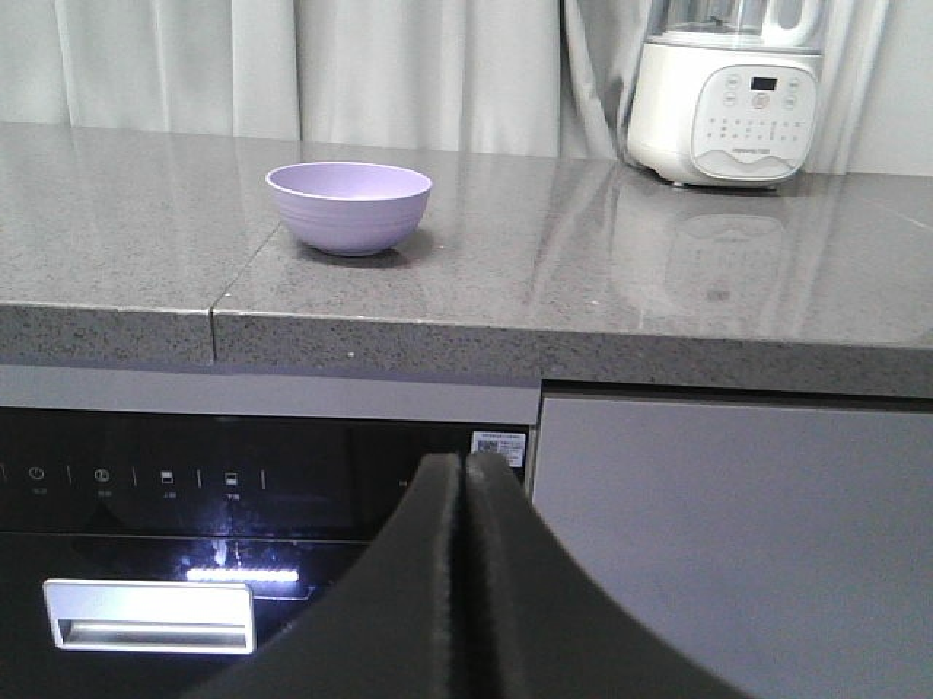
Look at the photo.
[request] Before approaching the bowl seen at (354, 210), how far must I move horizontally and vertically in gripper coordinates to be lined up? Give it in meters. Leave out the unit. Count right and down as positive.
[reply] (-0.077, 0.041)
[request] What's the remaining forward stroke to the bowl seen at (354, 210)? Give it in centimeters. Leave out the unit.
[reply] 43.0
